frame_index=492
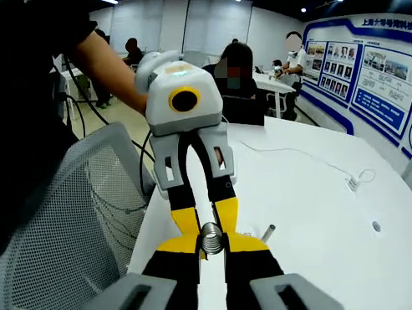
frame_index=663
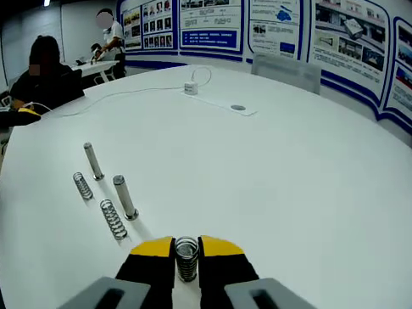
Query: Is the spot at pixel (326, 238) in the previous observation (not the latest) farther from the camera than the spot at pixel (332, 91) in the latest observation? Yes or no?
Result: no
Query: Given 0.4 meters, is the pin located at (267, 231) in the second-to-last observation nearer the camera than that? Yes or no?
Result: yes
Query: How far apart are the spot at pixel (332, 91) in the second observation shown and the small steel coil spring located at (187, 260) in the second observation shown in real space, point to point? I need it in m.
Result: 2.14 meters
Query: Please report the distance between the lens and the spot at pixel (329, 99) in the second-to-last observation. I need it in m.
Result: 2.67 meters
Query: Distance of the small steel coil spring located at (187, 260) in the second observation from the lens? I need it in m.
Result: 0.10 meters
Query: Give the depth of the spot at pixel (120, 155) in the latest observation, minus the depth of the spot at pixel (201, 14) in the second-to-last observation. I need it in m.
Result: -3.24 meters
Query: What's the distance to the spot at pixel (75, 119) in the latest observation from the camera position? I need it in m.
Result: 0.39 meters
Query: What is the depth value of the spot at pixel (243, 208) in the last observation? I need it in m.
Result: 0.20 meters
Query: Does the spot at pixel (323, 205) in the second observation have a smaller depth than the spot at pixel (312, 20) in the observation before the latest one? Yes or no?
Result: yes
